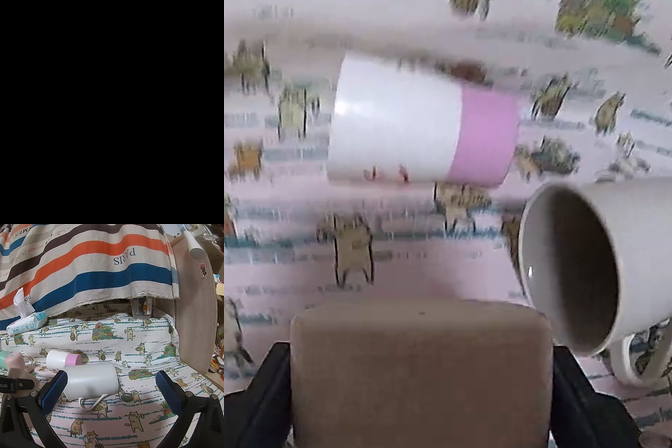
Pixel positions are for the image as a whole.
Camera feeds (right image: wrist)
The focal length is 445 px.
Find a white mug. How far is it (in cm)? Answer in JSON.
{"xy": [629, 253], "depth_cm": 16.9}
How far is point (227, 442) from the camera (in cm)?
7.2
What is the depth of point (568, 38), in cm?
29.3
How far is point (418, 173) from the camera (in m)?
0.259
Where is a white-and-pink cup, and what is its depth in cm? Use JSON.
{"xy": [419, 122], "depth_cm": 24.1}
